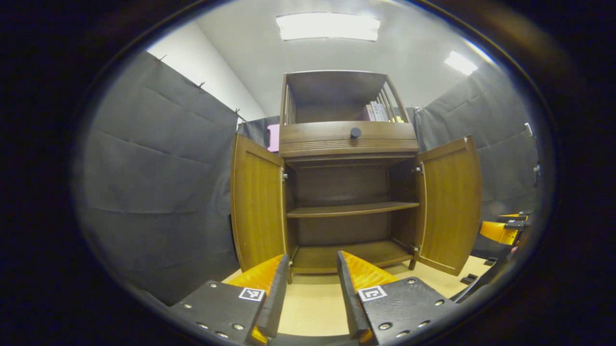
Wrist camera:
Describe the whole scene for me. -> A brown wooden cabinet stands on a pale floor with both lower doors swung open, and its lower shelves look empty. Dark curtains hang on both sides, and bright lights shine from the ceiling. Black and orange gripper fingers reach in from the bottom of the view.
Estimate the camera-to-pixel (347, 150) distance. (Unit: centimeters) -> 58.6 cm
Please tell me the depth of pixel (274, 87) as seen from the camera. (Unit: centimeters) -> 248.1 cm
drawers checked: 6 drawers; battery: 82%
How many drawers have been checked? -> 6 drawers
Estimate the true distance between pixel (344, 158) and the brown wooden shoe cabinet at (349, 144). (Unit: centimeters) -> 6.9 cm
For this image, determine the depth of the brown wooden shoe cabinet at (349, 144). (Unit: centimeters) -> 58.9 cm
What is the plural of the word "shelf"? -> Shelves
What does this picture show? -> A fisheye view of a brown wooden cabinet with its two doors open, seen from just behind a gripper's two fingers.
